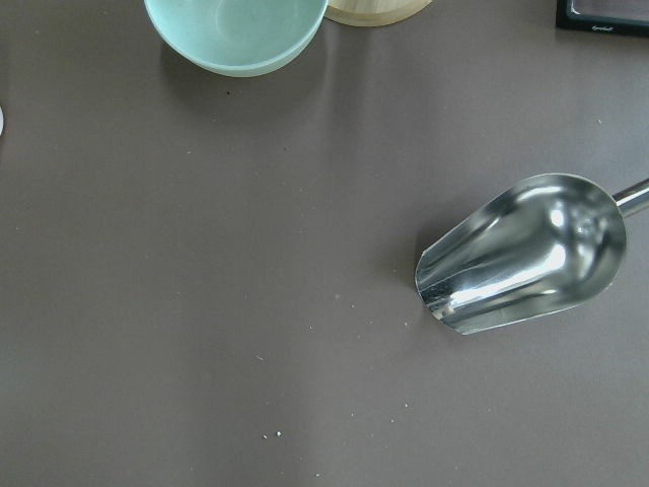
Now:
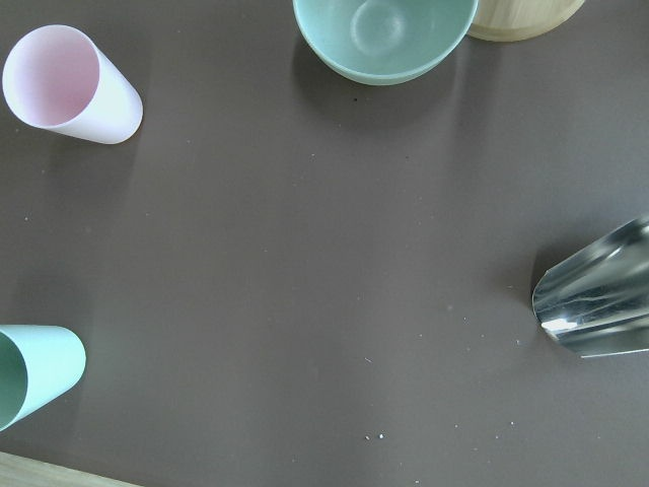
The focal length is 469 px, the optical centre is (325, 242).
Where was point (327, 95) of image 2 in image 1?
[198, 90]
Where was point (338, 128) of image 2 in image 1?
[212, 123]
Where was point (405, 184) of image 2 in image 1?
[284, 176]
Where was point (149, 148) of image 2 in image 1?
[14, 158]
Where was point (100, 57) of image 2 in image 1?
out of view
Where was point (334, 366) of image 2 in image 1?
[226, 368]
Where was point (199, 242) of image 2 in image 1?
[75, 253]
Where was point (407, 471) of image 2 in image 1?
[307, 465]
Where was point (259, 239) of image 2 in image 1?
[138, 244]
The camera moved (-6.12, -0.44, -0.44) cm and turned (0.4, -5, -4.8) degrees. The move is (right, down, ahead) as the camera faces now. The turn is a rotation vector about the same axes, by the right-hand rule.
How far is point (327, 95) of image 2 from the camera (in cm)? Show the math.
Same point in image 1: (198, 90)
Lens distortion: small
Without the rotation = (198, 90) rotated by (-0.4, 5, 4.8) degrees = (254, 88)
Shift in x = 254 - 327 = -73 px
Pixels from centre = 254 - 325 = -71 px
Depth = (focal length * move right - pixels from centre * move ahead) / shift = (469 * (-6.12) - (-71) * (-0.44)) / (-73) = (-2870.28 - 31.24) / (-73) = -2901.52 / (-73) = 39.7 cm
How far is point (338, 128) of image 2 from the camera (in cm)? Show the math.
Same point in image 1: (212, 123)
Lens distortion: small
Without the rotation = (212, 123) rotated by (-0.4, 5, 4.8) degrees = (265, 121)
Shift in x = 265 - 338 = -73 px
Pixels from centre = 265 - 325 = -60 px
Depth = (focal length * move right - pixels from centre * move ahead) / shift = (469 * (-6.12) - (-60) * (-0.44)) / (-73) = (-2870.28 - 26.4) / (-73) = -2896.68 / (-73) = 39.7 cm
